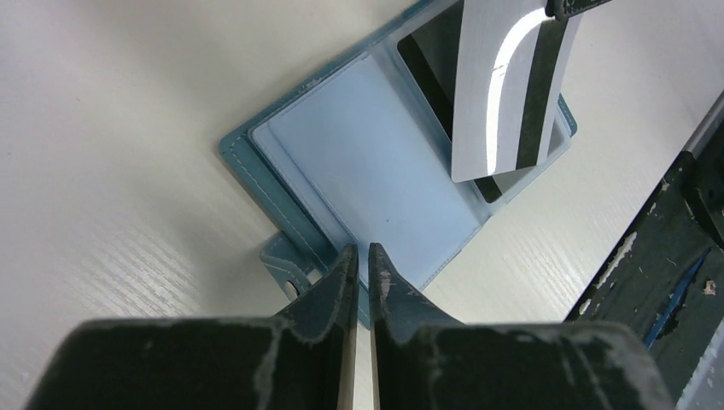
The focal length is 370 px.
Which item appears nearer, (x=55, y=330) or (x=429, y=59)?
(x=55, y=330)

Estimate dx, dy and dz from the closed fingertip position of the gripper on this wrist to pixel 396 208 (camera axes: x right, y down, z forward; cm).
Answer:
(1.4, -1.8, 0.8)

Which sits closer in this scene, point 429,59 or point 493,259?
point 429,59

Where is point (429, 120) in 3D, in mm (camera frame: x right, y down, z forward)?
(27, -38, 161)

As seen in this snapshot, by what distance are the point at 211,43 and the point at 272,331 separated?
0.14 metres

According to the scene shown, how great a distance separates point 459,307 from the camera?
0.599 feet

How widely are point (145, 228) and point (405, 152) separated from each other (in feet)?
0.34

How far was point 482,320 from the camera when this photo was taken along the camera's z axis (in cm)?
18.8

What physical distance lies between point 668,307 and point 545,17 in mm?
216

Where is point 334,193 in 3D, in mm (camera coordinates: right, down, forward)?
(-13, -5, 146)

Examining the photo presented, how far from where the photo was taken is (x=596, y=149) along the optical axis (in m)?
0.22

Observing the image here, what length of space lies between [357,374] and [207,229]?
9.0cm

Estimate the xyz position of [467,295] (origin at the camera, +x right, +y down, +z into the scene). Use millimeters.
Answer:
(50, 44, 184)

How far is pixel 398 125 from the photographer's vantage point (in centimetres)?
15.6

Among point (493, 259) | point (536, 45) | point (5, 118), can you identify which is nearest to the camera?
point (5, 118)

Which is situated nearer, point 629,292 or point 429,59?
point 429,59

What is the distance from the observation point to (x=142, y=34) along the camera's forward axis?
12.9 centimetres

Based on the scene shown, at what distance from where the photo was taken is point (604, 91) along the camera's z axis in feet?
0.72

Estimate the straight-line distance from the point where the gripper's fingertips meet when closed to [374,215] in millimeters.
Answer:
16

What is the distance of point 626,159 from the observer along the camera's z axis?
22.8cm

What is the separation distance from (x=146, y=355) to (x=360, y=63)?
0.454 feet

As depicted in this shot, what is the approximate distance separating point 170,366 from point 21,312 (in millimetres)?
130

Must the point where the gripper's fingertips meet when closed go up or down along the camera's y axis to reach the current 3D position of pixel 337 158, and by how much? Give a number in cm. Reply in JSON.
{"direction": "up", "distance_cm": 3.8}

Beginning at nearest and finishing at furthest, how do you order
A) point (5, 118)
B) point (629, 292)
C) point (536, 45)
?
point (5, 118) → point (536, 45) → point (629, 292)

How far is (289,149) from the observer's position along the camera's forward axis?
0.456ft

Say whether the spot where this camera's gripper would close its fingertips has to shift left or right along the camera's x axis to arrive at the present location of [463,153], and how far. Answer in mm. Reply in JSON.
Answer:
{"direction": "right", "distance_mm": 44}

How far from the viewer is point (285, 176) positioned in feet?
0.45
